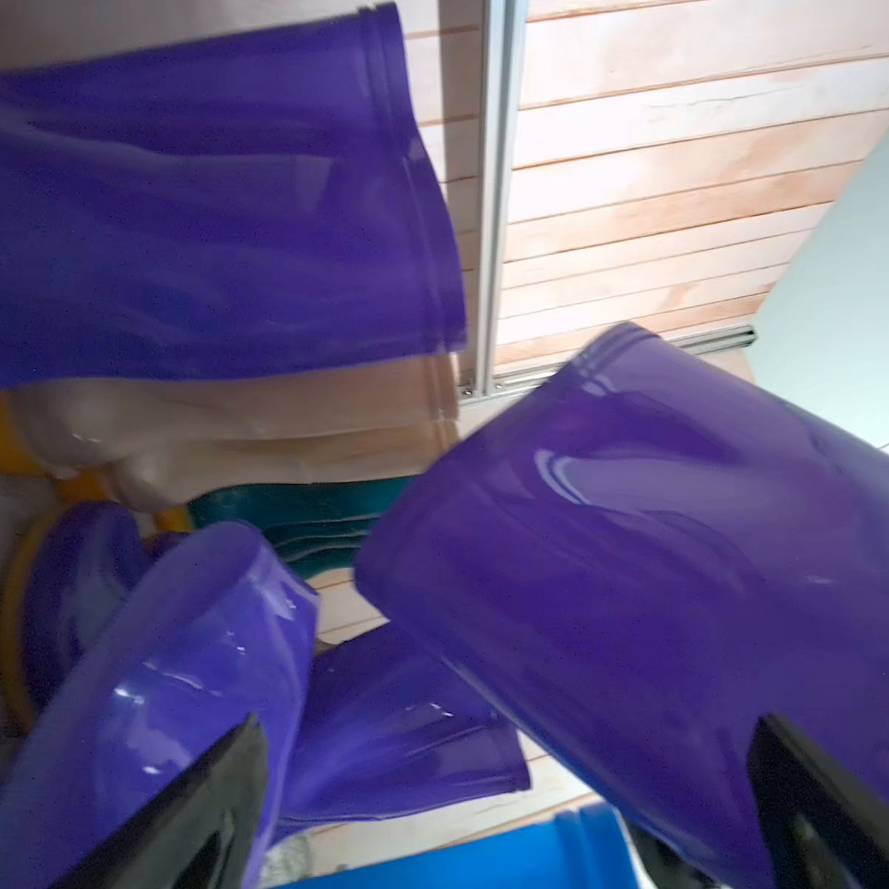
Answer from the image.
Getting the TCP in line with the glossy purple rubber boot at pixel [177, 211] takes 12.2 centimeters to the left and 8.0 centimeters up.
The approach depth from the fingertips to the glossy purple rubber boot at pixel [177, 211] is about 13.9 centimeters.
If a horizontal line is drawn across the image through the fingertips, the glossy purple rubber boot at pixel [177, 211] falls above it.
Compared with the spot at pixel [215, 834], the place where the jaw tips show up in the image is higher.
